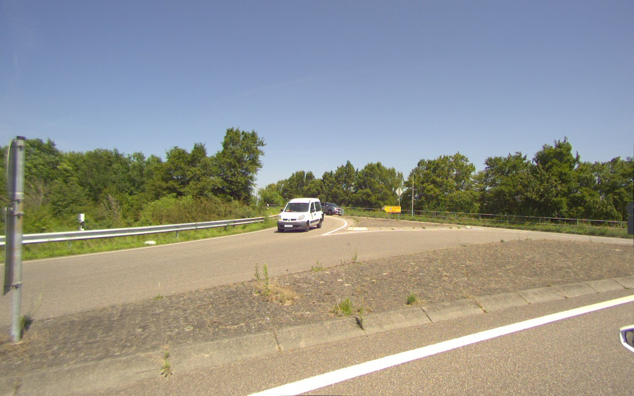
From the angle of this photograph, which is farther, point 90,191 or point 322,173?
point 322,173

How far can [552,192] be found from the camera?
3342cm

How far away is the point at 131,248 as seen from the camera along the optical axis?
431 inches

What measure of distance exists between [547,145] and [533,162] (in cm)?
228

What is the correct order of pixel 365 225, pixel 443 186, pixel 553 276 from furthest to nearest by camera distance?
pixel 443 186 → pixel 365 225 → pixel 553 276

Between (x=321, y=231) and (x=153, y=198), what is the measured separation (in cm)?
2547

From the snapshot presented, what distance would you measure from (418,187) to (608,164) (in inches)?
781

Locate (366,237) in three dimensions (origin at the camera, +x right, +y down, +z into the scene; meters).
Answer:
(1.94, 1.46, 13.35)

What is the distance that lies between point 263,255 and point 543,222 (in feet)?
111

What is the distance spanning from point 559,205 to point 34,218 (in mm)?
50110

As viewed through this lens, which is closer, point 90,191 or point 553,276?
point 553,276

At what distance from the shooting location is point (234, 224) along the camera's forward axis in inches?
783

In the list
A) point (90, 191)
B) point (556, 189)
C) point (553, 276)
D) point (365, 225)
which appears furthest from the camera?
point (90, 191)

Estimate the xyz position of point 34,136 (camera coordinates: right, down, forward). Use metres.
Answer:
(-52.84, -11.33, 60.38)

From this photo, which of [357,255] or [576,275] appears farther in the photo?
[357,255]

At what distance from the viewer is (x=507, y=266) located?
706 centimetres

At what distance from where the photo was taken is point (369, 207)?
53.2m

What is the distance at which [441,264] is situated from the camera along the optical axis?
23.0 ft

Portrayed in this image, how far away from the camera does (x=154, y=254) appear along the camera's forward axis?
30.1 ft

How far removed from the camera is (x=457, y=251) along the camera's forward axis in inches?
339

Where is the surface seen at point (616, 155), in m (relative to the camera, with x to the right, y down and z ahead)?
(28.74, -4.13, 31.50)

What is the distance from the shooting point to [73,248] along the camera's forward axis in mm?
10735

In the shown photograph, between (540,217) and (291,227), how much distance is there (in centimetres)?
2864
